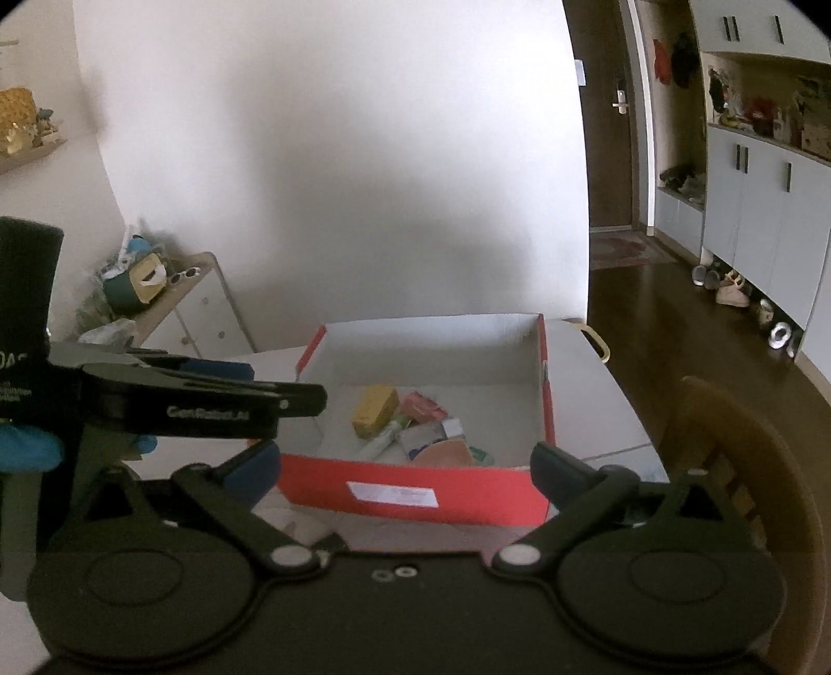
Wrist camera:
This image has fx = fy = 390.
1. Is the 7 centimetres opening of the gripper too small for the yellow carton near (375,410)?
nope
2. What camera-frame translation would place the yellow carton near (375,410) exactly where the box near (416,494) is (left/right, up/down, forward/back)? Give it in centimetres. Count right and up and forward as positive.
4.5, -5.1, -13.4
